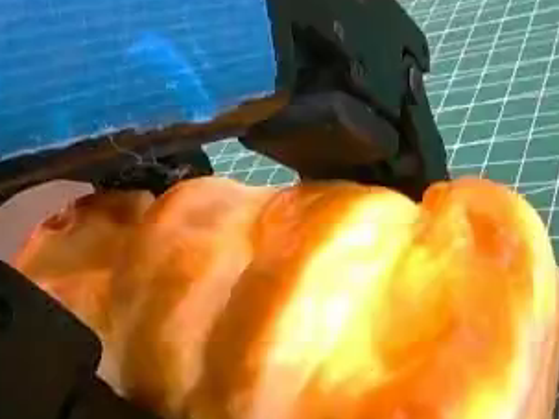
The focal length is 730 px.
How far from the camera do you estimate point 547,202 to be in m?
0.165

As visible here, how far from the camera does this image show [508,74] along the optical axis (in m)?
0.214

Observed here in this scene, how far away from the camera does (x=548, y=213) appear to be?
16.2cm

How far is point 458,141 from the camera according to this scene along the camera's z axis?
19.9 cm

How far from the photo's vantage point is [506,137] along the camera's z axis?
191 millimetres
